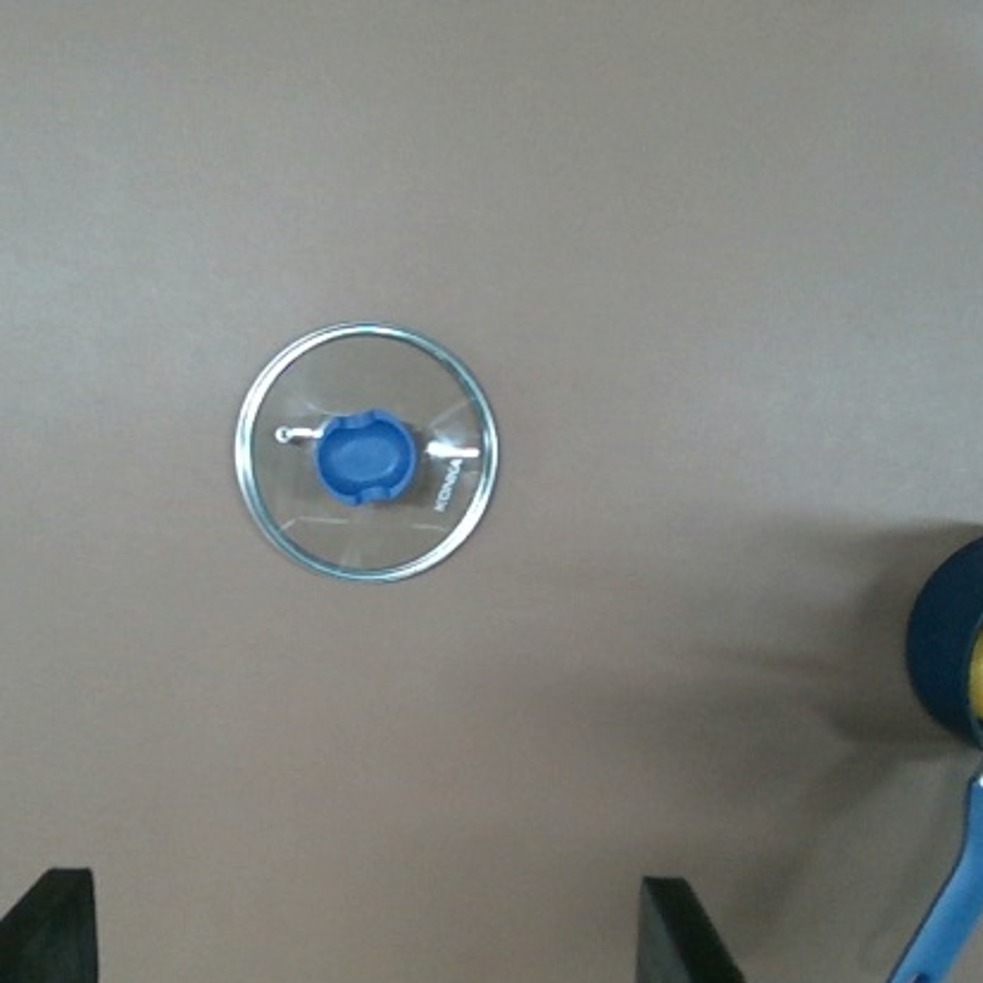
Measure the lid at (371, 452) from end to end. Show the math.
Real size: about 17.4 cm
Opposite edges: (236, 452), (496, 452)
Apparent size = 496 - 236 = 260 px
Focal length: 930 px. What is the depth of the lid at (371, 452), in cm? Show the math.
Distance from the camera = focal length * real size / apparent size = 930 * 17.4 / 260 = 62.2 cm
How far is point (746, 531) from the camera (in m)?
0.64
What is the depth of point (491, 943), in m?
0.68
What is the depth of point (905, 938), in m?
0.69
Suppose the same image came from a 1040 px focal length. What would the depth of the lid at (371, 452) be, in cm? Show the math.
Distance from the camera = focal length * real size / apparent size = 1040 * 17.4 / 260 = 69.6 cm
